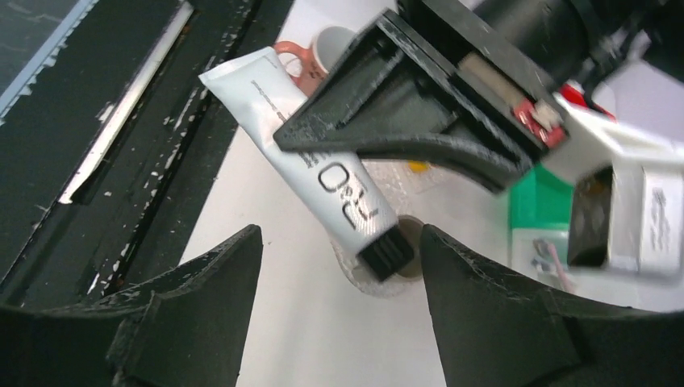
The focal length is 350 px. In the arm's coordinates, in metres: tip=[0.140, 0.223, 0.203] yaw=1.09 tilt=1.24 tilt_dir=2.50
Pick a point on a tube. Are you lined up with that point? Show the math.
Tube: pixel (328, 179)
Spot straight below the gripper: (252, 271)
Error right in the picture ≈ 0.002 m
Error up in the picture ≈ 0.031 m
Picture right, in the arm's axes = (cos(yaw), sin(yaw)) = (cos(1.09), sin(1.09)) = (0.462, 0.887)
Picture up, in the arm's axes = (-sin(yaw), cos(yaw)) = (-0.887, 0.462)
Move = error right × picture right + error up × picture up = 0.002 × (0.462, 0.887) + 0.031 × (-0.887, 0.462) = (-0.027, 0.016) m
Goal = tip + move = (0.140, 0.223) + (-0.027, 0.016) = (0.113, 0.239) m
Distance to move = √((-0.027)² + 0.016²) = 0.031 m
Lined up (within 0.02 m)? 0.031 ≥ 0.02, so no
